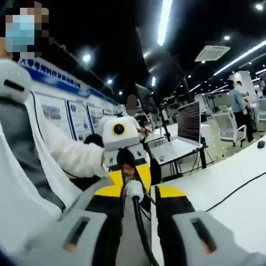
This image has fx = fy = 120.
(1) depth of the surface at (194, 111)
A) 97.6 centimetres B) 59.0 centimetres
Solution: B)
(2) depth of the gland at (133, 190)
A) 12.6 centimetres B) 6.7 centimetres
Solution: A)
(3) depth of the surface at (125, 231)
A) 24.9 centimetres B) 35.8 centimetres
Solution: A)
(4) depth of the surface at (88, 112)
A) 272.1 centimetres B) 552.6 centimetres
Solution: A)
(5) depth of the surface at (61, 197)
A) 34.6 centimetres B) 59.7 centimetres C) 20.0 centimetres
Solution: C)
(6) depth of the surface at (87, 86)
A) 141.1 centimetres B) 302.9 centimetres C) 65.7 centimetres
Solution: B)
